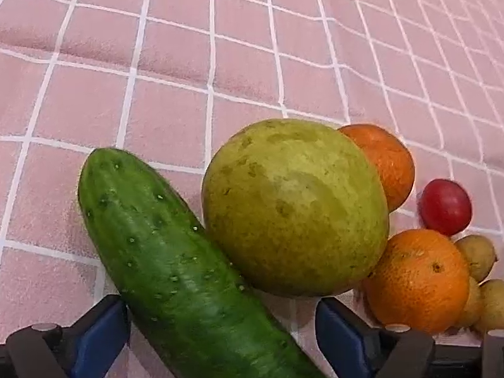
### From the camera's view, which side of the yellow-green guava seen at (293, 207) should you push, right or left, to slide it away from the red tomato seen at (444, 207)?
right

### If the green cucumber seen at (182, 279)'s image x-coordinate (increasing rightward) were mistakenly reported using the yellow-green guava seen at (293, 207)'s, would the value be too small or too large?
too large

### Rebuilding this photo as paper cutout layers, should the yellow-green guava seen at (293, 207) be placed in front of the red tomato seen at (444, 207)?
yes

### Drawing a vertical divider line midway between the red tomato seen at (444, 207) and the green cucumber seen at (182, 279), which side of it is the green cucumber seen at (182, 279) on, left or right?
left

